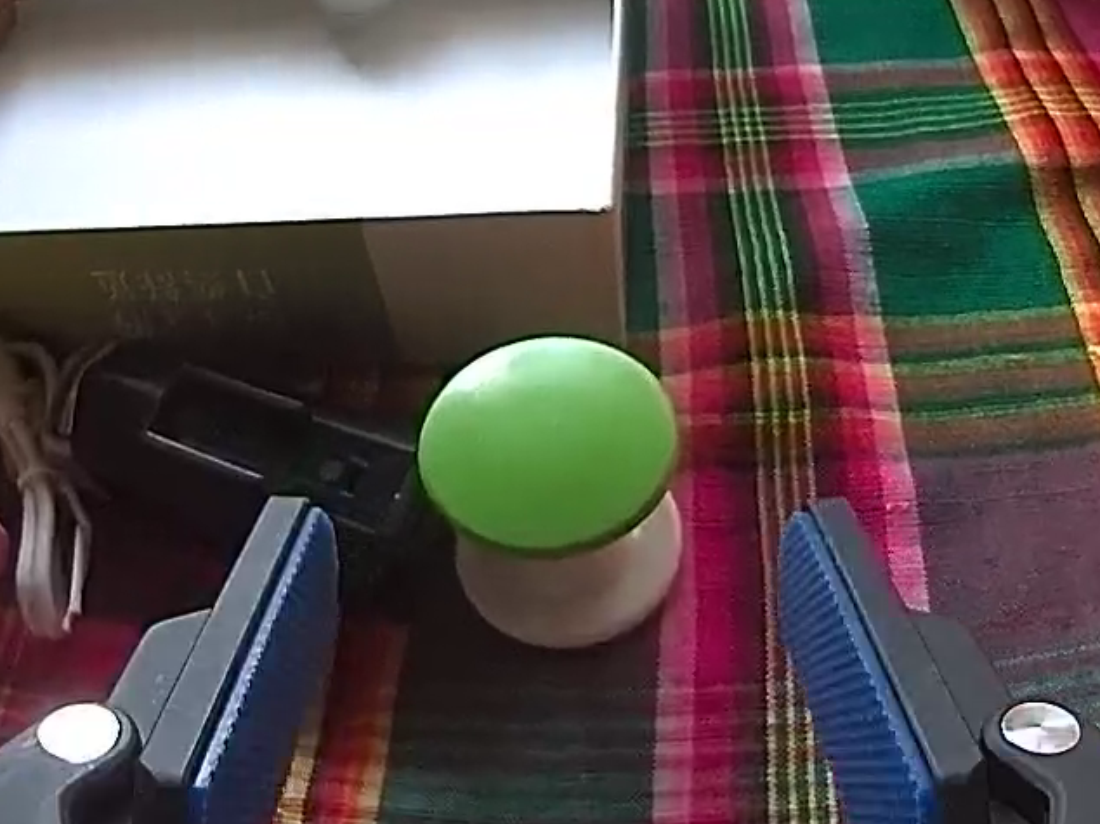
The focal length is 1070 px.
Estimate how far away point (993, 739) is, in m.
0.07
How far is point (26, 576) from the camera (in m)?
0.14
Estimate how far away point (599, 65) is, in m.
0.23
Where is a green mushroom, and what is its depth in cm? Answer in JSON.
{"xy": [552, 464], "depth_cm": 13.0}
